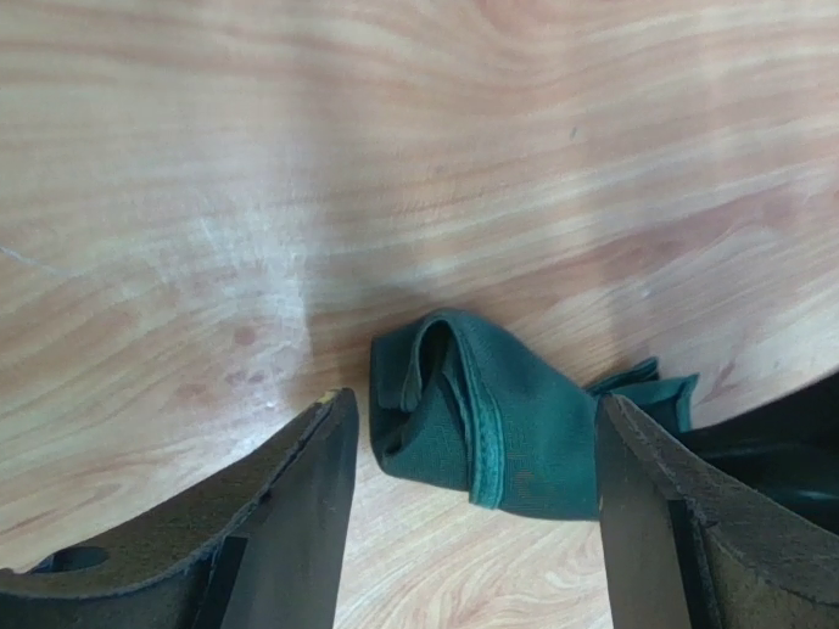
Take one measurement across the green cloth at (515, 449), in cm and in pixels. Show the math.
Physical span ≈ 4.4 cm
Opposite edges: (500, 509), (538, 358)
Span in pixels = √((538 - 500)² + (509 - 358)²) = 156 px
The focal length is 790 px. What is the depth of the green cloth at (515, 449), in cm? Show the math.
Distance = focal length × physical span / span in pixels = 790 × 4.4 / 156 = 22.3 cm
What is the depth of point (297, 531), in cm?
10.0
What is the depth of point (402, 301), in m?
0.224
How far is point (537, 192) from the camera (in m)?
0.249
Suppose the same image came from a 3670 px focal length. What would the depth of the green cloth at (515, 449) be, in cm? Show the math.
Distance = focal length × physical span / span in pixels = 3670 × 4.4 / 156 = 103.5 cm
